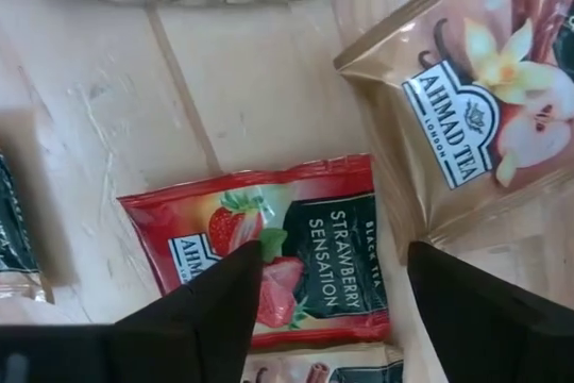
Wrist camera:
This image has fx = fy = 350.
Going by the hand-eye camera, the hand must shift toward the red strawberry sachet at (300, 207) up.
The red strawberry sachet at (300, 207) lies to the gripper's left.
